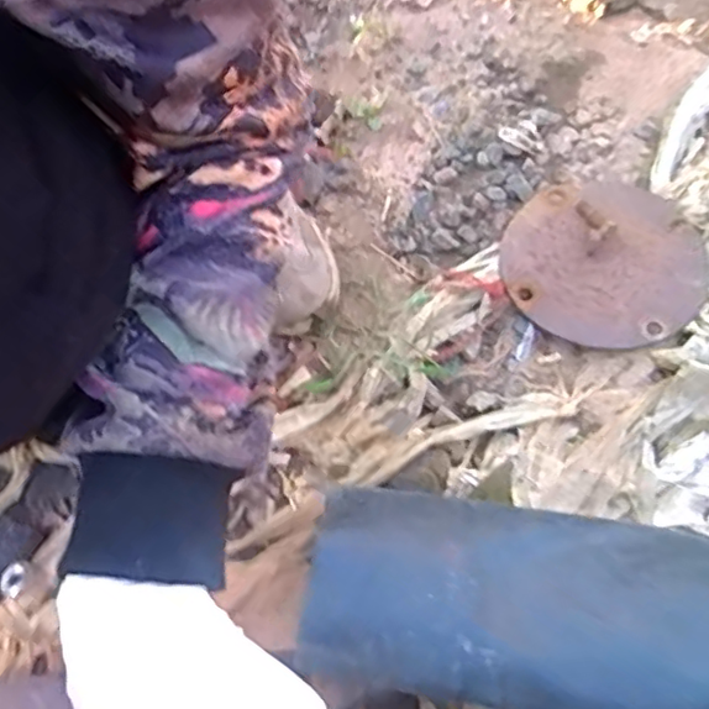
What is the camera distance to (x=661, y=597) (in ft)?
1.253

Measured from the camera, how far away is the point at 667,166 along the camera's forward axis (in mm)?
574

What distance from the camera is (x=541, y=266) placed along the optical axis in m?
0.538

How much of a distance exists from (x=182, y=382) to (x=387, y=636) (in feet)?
0.580

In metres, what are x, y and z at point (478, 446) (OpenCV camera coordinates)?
(0.084, 0.062, 0.481)

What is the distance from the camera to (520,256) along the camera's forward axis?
21.47 inches

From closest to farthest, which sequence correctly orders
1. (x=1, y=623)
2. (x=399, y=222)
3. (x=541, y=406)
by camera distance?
(x=1, y=623)
(x=541, y=406)
(x=399, y=222)

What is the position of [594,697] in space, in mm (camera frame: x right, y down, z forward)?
(115, 165, 343)

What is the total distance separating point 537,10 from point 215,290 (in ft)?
1.754

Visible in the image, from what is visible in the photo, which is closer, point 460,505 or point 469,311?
point 460,505

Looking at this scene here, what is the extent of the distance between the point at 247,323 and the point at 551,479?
272 mm

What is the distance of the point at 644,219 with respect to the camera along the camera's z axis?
549 millimetres

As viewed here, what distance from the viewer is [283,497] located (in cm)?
46.3

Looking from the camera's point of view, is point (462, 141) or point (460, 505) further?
point (462, 141)

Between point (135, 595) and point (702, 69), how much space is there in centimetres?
63.1

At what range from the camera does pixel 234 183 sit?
272 millimetres

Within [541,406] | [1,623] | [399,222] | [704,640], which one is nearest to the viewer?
[704,640]

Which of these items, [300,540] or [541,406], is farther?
[541,406]

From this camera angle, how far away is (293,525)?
0.451 meters

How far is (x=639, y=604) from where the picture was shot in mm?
378

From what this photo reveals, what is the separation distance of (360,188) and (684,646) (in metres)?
0.384

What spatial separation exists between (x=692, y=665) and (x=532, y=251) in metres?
0.301

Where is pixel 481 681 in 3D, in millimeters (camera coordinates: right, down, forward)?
(62, 160, 349)
